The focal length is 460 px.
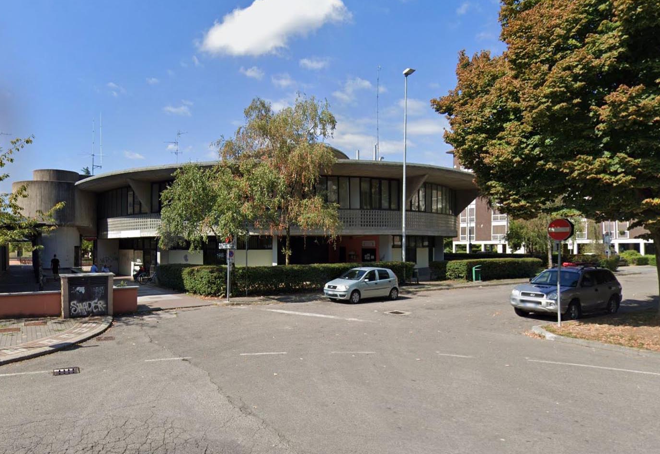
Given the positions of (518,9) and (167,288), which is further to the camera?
(167,288)

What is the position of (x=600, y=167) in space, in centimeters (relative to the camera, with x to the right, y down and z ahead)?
(556, -123, 911)

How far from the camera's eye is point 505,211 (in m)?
12.1

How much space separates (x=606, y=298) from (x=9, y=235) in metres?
18.0

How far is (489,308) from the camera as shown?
17.1 metres

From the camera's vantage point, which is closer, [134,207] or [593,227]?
[134,207]

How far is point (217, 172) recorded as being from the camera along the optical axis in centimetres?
2150

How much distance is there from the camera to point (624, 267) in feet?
155

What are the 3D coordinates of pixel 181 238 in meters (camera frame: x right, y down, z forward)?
(-8.55, 0.65, 26.77)

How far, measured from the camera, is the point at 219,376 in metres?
7.62

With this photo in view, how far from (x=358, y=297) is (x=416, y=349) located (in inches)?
358

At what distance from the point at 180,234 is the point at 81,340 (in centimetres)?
1004

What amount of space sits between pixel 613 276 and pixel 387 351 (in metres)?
10.1

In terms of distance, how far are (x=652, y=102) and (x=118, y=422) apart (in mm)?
10055

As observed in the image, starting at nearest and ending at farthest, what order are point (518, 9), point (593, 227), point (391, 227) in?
point (518, 9)
point (391, 227)
point (593, 227)

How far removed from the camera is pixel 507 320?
14.1 m

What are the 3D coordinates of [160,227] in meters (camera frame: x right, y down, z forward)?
(-8.04, 0.01, 22.01)

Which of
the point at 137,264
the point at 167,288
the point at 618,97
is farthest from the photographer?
the point at 137,264

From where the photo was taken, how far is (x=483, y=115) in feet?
39.2

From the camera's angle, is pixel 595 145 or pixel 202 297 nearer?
pixel 595 145

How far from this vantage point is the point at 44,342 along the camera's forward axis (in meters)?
10.6

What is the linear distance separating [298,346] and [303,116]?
14.6 m

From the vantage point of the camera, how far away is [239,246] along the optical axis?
28.8 m
